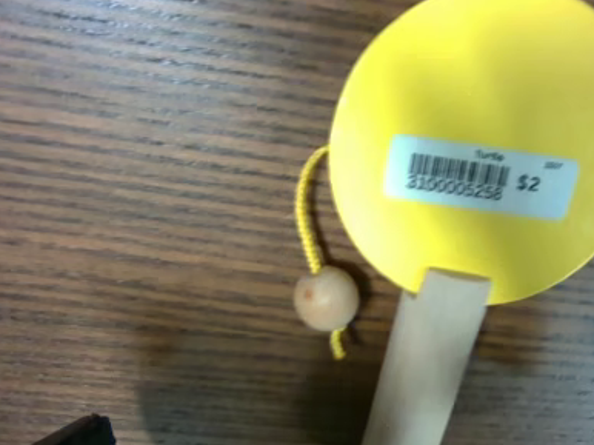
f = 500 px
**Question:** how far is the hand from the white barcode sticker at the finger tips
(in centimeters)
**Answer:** 5.3 centimeters

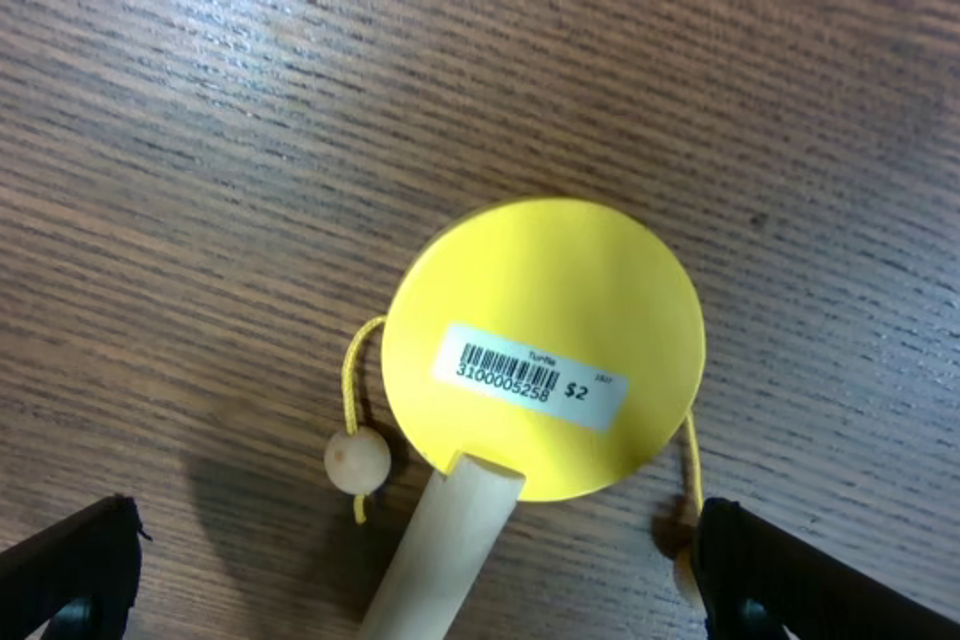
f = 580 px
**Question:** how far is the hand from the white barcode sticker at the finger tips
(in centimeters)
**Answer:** 3.0 centimeters

